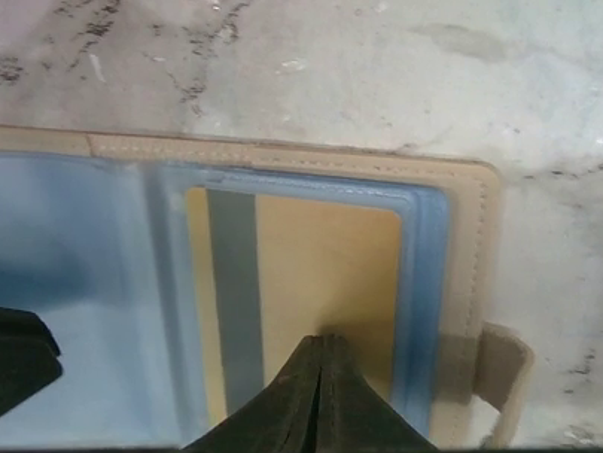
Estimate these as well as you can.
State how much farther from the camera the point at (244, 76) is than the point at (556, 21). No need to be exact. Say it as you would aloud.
Twenty-five millimetres.
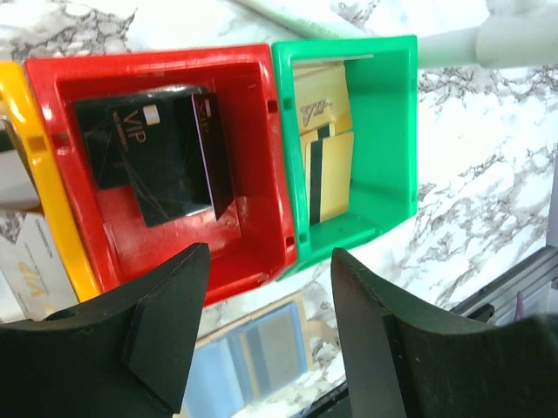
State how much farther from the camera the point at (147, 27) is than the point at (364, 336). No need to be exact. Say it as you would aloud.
One hundred forty-one millimetres.
